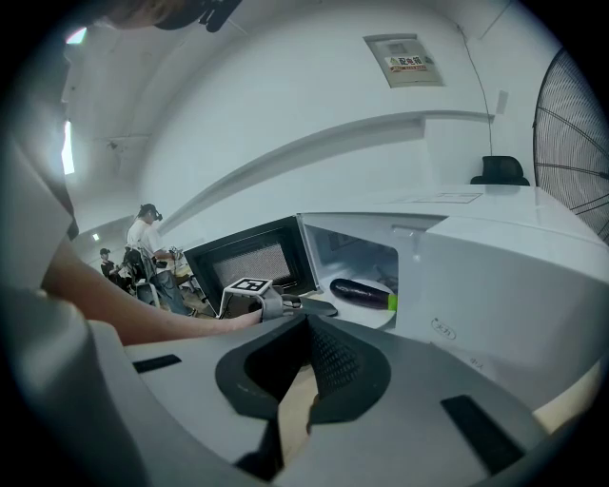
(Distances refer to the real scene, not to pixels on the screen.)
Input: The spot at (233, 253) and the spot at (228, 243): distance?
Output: 0.032 m
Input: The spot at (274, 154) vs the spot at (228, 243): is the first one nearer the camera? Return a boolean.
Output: false
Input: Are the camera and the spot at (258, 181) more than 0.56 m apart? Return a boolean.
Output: true
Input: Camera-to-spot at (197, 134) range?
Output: 1.152 m
